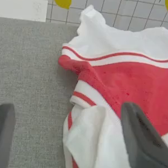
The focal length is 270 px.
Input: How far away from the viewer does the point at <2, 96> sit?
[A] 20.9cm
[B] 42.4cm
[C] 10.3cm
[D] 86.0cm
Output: [A]
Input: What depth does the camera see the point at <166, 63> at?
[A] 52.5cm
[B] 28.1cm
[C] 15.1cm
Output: [B]
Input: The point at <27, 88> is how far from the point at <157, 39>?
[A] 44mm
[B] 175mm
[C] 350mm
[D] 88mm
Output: [B]
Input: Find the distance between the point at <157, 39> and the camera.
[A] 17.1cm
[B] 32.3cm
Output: [B]
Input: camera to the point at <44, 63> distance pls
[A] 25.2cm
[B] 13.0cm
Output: [A]
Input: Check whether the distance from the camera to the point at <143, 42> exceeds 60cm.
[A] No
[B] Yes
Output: [A]
